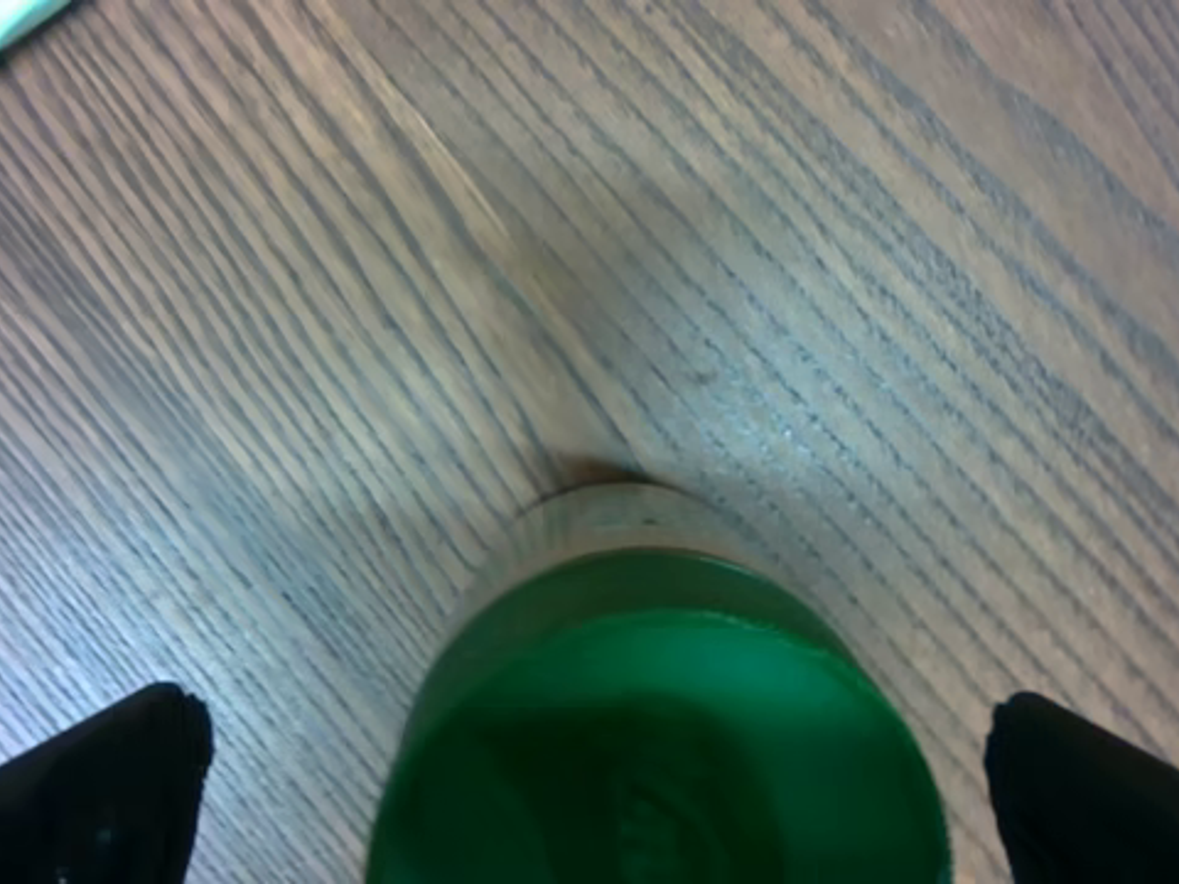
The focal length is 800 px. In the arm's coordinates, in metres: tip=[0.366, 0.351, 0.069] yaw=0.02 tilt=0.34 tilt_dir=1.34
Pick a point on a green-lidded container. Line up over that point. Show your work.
Green-lidded container: pixel (657, 737)
Where the gripper would land: (613, 730)
Error right in the picture ≈ 0.003 m
Error up in the picture ≈ 0.008 m
Picture right, in the arm's axes = (cos(yaw), sin(yaw)) = (cos(0.02), sin(0.02)) = (1.000, 0.020)
Picture up, in the arm's axes = (-sin(yaw), cos(yaw)) = (-0.020, 1.000)
Move = error right × picture right + error up × picture up = 0.003 × (1.000, 0.020) + 0.008 × (-0.020, 1.000) = (0.003, 0.008) m
Goal = tip + move = (0.366, 0.351) + (0.003, 0.008) = (0.369, 0.359) m
Length of the move = √(0.003² + 0.008²) = 0.009 m
Lined up before moving (within 0.02 m)? 0.009 < 0.02, so yes
